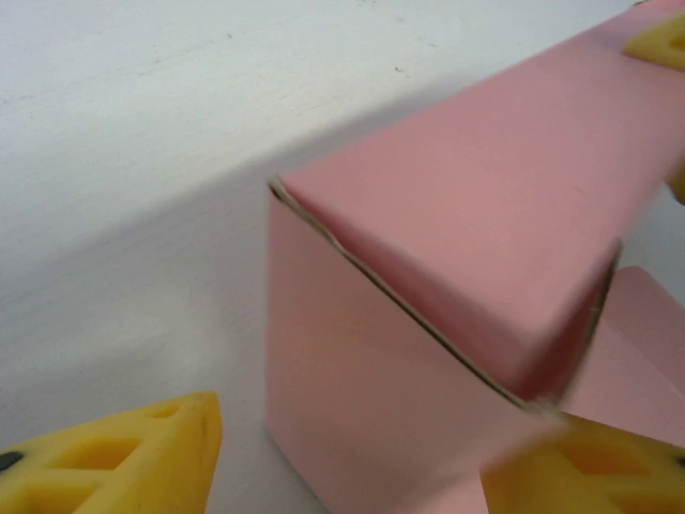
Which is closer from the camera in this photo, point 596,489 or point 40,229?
point 596,489

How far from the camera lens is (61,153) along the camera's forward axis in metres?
0.159

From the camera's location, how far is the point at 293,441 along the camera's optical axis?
114mm

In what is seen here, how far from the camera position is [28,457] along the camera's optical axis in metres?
0.064

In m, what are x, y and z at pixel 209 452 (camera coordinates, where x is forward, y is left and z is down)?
(0.089, 0.028, 0.042)

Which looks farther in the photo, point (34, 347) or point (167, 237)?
point (167, 237)

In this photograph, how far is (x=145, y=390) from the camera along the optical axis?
0.417 ft

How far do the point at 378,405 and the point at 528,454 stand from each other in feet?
0.081

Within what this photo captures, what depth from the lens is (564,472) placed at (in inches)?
2.34

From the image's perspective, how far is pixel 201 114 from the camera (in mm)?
187

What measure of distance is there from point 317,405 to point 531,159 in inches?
2.58

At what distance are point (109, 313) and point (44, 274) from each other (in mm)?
25

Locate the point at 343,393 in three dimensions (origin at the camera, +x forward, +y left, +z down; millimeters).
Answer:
(80, -1, 26)

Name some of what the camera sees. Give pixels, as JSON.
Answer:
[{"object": "paper box", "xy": [483, 203]}]

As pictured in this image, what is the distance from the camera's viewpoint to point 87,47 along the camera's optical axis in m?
0.189

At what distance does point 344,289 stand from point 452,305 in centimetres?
1.7

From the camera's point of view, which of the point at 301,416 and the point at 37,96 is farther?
the point at 37,96

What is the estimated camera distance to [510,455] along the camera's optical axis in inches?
2.75
